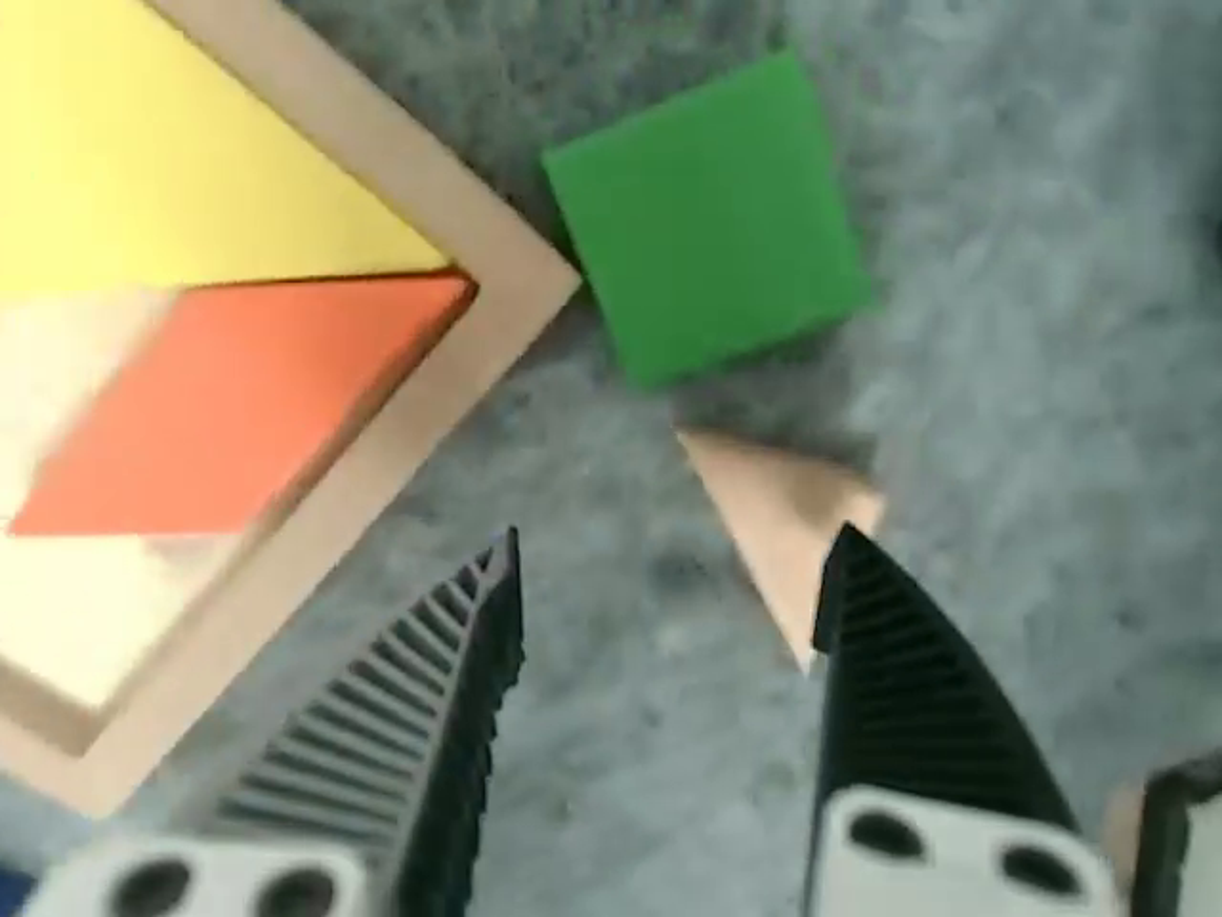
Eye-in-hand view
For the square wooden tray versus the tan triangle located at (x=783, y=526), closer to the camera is the square wooden tray.
